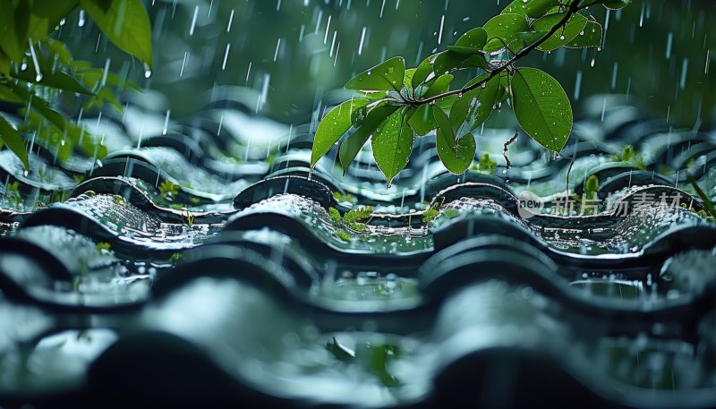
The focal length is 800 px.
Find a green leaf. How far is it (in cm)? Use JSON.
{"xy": [541, 107], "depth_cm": 66.6}
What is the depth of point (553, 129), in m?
0.669
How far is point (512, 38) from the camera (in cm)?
66.0
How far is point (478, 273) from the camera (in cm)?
56.8
